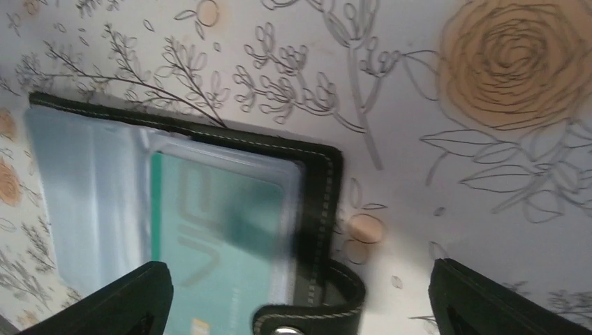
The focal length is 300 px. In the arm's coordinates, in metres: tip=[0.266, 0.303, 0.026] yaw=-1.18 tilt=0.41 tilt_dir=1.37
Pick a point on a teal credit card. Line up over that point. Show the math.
Teal credit card: at (216, 206)
Where the gripper would land: (315, 259)
Gap right in the picture ≈ -0.037 m
Gap up in the picture ≈ 0.017 m
Picture right, in the arm's axes = (cos(yaw), sin(yaw)) = (cos(-1.18), sin(-1.18)) = (0.381, -0.925)
Picture up, in the arm's axes = (-sin(yaw), cos(yaw)) = (0.925, 0.381)
Move = gap right × picture right + gap up × picture up = -0.037 × (0.381, -0.925) + 0.017 × (0.925, 0.381) = (0.002, 0.041) m
New position = tip + move = (0.266, 0.303) + (0.002, 0.041) = (0.268, 0.344) m
Length of the move = √(0.002² + 0.041²) = 0.041 m
Lined up already (within 0.02 m)? 0.041 ≥ 0.02, so no
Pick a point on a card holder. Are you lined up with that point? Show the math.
Card holder: at (327, 291)
Where the gripper would land: (315, 259)
Gap right in the picture ≈ 0.003 m
Gap up in the picture ≈ -0.014 m
Picture right, in the arm's axes = (cos(yaw), sin(yaw)) = (cos(-1.18), sin(-1.18)) = (0.381, -0.925)
Picture up, in the arm's axes = (-sin(yaw), cos(yaw)) = (0.925, 0.381)
Move = gap right × picture right + gap up × picture up = 0.003 × (0.381, -0.925) + (-0.014) × (0.925, 0.381) = (-0.012, -0.008) m
New position = tip + move = (0.266, 0.303) + (-0.012, -0.008) = (0.254, 0.295) m
Length of the move = √((-0.012)² + (-0.008)²) = 0.014 m
Lined up (within 0.02 m)? 0.014 < 0.02, so yes
